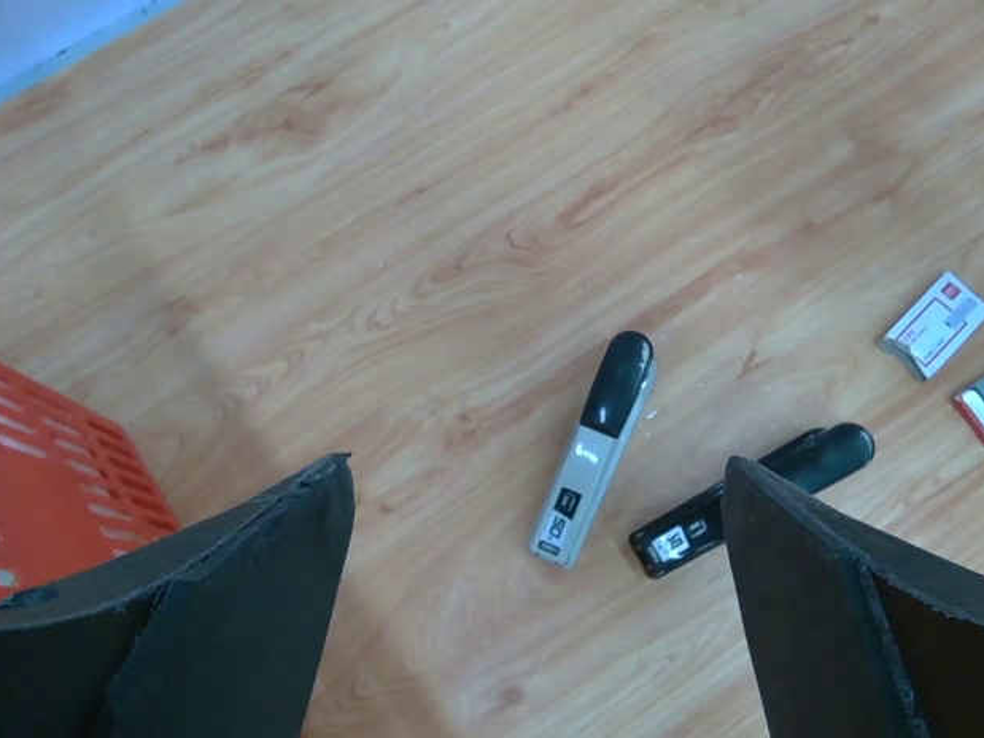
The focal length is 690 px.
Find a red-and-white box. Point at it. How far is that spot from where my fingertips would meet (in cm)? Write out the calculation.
Where the fingertips would meet: at (535, 468), depth ≈ 14.9 cm
Red-and-white box: at (943, 318), depth ≈ 45.0 cm
Forward = object depth - fingertip depth = 45.0 - 14.9 = 30.1 cm
Right of the fingertips ≈ 26.7 cm
Down from the fingertips ≈ -6.3 cm
Distance = √(forward² + right² + down²) = √(30.1² + 26.7² + (-6.3)²) = 40.7 cm
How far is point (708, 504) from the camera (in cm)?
40.0
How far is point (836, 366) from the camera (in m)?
0.458
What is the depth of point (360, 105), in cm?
52.5
